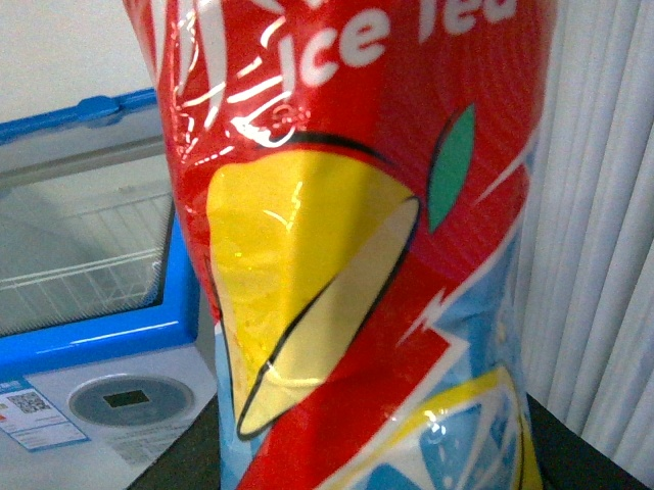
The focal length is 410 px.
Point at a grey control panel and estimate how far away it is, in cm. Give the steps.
Position in the image: (128, 401)
Edges: (69, 400), (192, 400)
Size in pixels = 192 - 69 = 123 px
Real size ~ 10.8 cm
Distance = focal length * real size / size in pixels = 410 * 10.8 / 123 = 36.0 cm
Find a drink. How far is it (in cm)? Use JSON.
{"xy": [358, 256], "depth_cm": 6.0}
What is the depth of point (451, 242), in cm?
6.4
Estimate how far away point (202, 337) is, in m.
0.358
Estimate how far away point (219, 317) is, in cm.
6.5
